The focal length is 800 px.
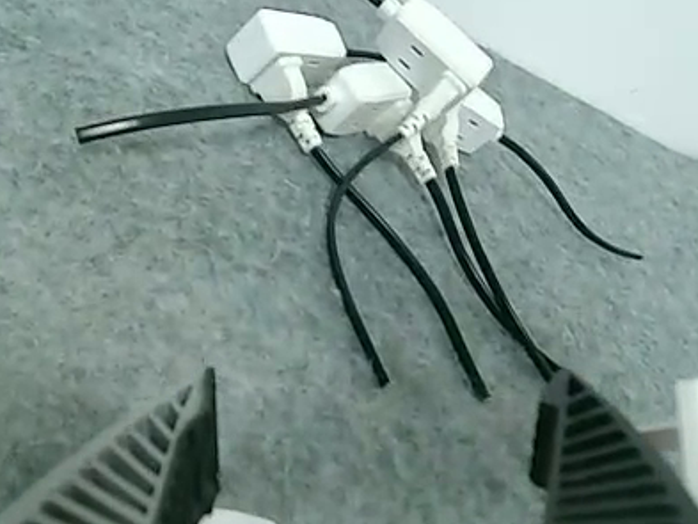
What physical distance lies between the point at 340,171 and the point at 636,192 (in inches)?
12.49

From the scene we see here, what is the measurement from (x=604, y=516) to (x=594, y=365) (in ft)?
1.08

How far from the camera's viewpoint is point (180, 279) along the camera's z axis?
0.865 feet

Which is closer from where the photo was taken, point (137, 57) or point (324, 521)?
point (324, 521)

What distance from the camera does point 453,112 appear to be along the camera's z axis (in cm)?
41.5

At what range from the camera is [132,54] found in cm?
31.6

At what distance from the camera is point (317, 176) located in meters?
0.35

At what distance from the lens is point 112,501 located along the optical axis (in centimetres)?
9.0

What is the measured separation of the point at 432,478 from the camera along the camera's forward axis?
0.29m

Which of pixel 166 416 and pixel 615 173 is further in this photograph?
pixel 615 173

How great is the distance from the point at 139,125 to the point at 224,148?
0.06m

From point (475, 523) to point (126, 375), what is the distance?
137 mm

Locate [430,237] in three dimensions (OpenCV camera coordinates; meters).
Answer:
(0.038, -0.012, 0.380)

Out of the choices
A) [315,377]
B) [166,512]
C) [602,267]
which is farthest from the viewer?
[602,267]

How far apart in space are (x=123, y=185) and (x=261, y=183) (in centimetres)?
6.5

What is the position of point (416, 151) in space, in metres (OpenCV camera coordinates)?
(0.032, -0.053, 0.385)

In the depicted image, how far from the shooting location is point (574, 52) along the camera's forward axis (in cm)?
59.0

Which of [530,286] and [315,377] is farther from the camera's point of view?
[530,286]

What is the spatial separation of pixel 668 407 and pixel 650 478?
0.36 meters

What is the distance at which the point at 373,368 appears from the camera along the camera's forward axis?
298mm

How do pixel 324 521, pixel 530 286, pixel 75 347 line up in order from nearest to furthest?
pixel 75 347 → pixel 324 521 → pixel 530 286

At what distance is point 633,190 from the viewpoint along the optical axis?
58.4 centimetres

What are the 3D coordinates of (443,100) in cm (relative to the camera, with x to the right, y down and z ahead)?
(4.3, -7.4, 36.7)
